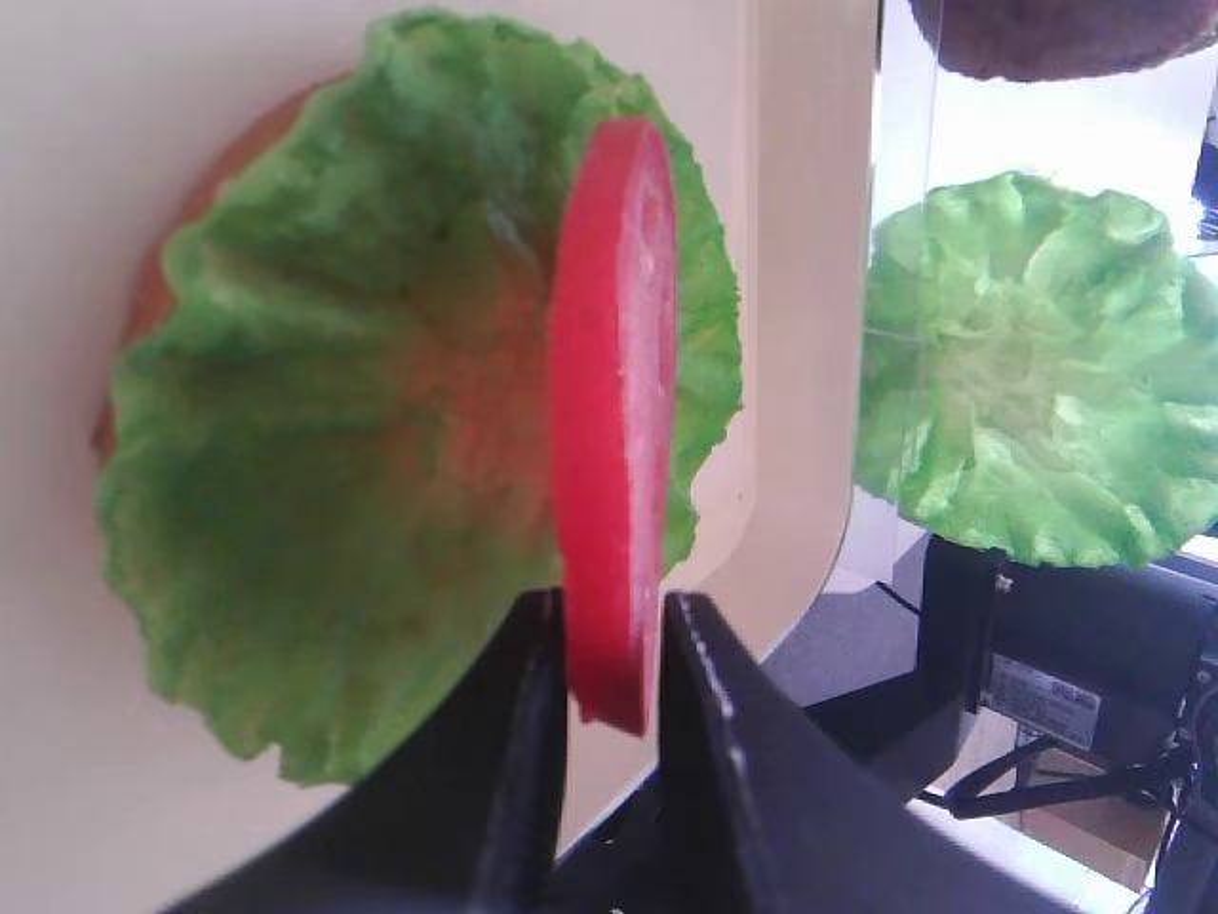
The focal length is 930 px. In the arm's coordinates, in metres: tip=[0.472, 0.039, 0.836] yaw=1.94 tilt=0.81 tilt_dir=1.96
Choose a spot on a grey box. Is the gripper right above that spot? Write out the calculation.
Grey box: pixel (1066, 682)
Where the gripper would land: (447, 541)
Offset right in the picture ≈ 0.335 m
Offset up in the picture ≈ -0.204 m
Picture right, in the arm's axes = (cos(yaw), sin(yaw)) = (cos(1.94), sin(1.94)) = (-0.361, 0.933)
Picture up, in the arm's axes = (-sin(yaw), cos(yaw)) = (-0.933, -0.361)
Move = offset right × picture right + offset up × picture up = 0.335 × (-0.361, 0.933) + (-0.204) × (-0.933, -0.361) = (0.069, 0.386) m
Goal = tip + move = (0.472, 0.039) + (0.069, 0.386) = (0.541, 0.425) m
Length of the move = √(0.069² + 0.386²) = 0.392 m
Lined up (within 0.02 m)? 0.392 ≥ 0.02, so no
